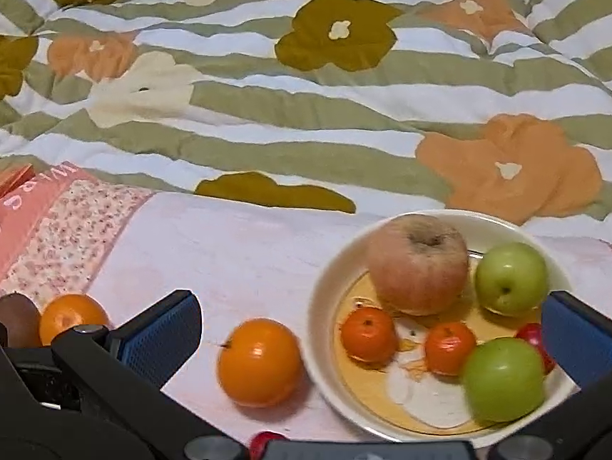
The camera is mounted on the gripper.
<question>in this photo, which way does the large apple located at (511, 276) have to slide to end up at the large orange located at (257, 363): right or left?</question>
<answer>Left</answer>
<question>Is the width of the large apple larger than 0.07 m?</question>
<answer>No</answer>
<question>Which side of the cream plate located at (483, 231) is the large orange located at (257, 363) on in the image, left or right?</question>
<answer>Left</answer>
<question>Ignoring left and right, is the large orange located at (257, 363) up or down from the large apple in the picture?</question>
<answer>Down</answer>
